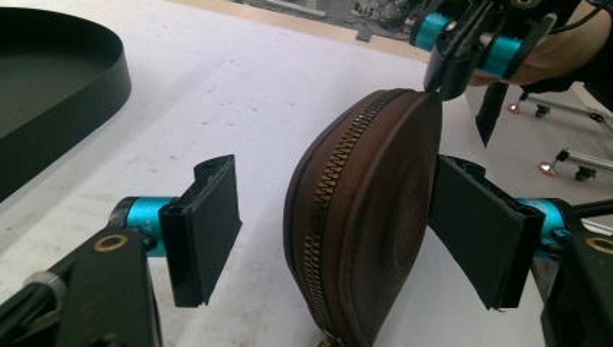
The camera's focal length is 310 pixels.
In this photo, of the surface at column 184, row 282 and the surface at column 117, row 155, the more distant one is the surface at column 117, row 155.
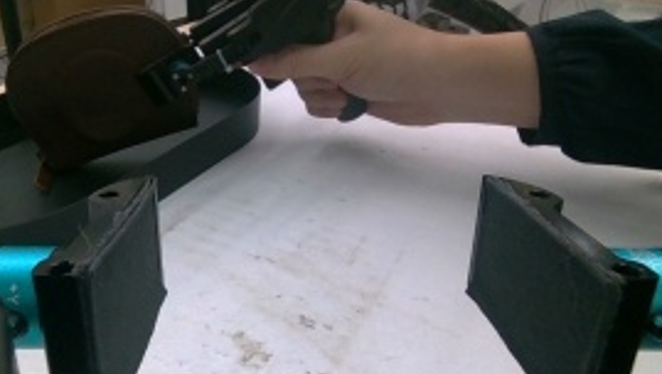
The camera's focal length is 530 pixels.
In this photo, of the surface at column 178, row 266 and the surface at column 473, row 185, the more distant one is the surface at column 473, row 185.
